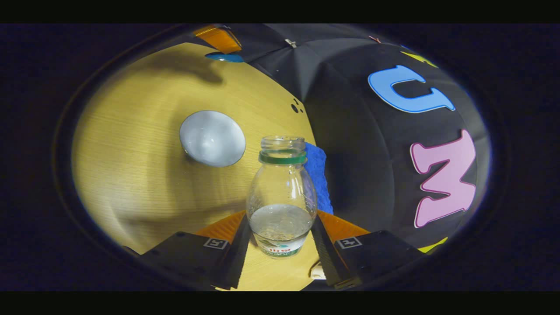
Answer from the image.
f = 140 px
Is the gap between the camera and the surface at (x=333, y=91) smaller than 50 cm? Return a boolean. False
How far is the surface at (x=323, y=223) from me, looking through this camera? Estimated at 11.4 cm.
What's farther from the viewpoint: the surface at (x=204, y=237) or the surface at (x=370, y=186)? The surface at (x=370, y=186) is further.
